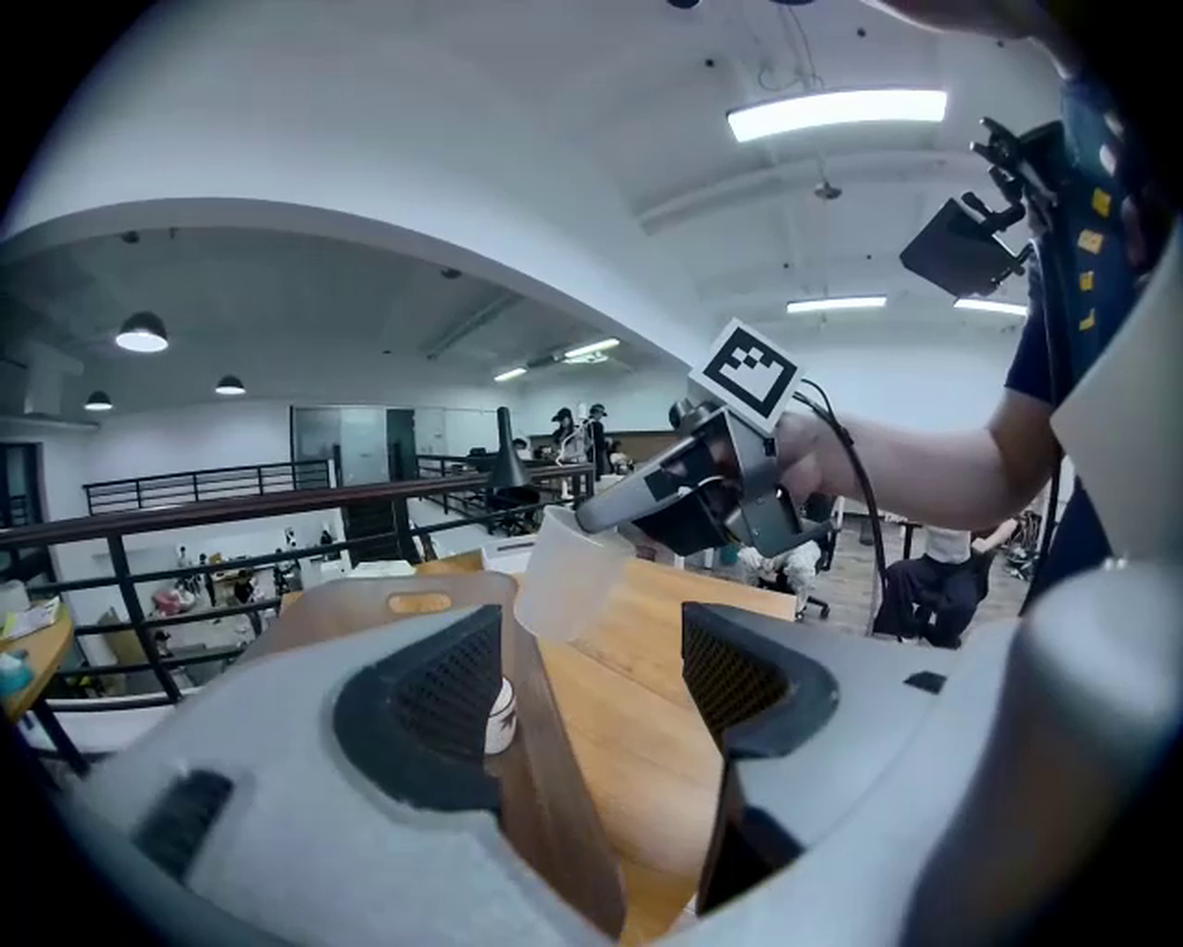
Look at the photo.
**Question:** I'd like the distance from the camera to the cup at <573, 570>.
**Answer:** I'd say 7.0 inches.

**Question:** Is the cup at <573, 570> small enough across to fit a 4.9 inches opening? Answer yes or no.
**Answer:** yes

